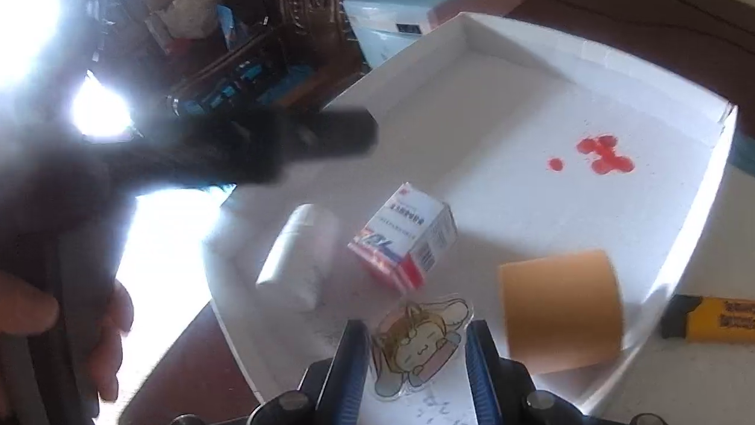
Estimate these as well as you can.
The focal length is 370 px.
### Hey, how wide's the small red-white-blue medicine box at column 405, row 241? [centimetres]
4.1

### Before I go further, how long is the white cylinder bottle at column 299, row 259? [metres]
0.064

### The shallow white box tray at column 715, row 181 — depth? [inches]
5.7

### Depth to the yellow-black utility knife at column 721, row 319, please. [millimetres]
135

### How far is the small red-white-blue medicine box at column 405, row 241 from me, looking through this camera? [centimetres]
18.5

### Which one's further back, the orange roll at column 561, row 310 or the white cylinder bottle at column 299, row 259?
white cylinder bottle

